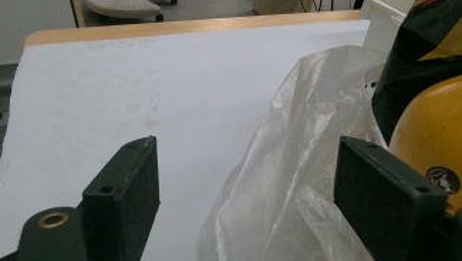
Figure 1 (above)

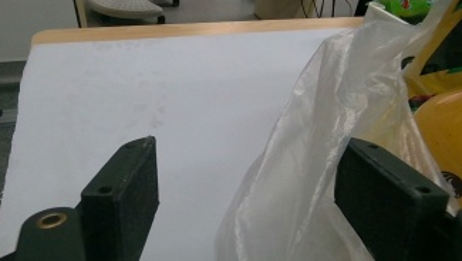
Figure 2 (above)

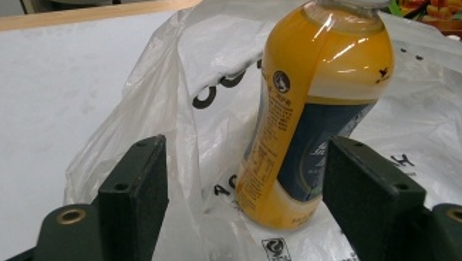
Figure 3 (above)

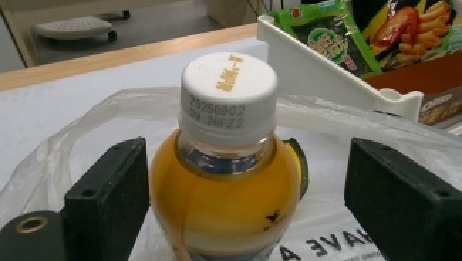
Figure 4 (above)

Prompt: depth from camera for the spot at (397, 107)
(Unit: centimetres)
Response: About 25cm

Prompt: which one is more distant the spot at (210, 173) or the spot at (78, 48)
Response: The spot at (78, 48)

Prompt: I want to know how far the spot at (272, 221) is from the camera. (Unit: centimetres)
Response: About 11cm

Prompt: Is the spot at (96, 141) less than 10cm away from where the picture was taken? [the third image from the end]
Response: No

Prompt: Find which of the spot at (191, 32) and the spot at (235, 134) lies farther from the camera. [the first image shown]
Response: The spot at (191, 32)

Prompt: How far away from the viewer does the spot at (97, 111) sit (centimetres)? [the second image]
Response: About 29cm

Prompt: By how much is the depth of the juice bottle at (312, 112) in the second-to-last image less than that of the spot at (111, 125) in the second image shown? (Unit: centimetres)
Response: 14cm

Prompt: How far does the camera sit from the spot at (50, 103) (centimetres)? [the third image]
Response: About 28cm

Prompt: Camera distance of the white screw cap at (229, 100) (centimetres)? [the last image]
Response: About 8cm

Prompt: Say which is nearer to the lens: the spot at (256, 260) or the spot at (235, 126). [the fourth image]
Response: The spot at (235, 126)

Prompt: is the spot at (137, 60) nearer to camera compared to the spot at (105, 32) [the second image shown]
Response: Yes

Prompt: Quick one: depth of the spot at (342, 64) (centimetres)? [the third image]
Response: About 13cm

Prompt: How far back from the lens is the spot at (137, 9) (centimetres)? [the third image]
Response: About 49cm

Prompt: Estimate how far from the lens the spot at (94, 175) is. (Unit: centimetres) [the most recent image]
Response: About 8cm

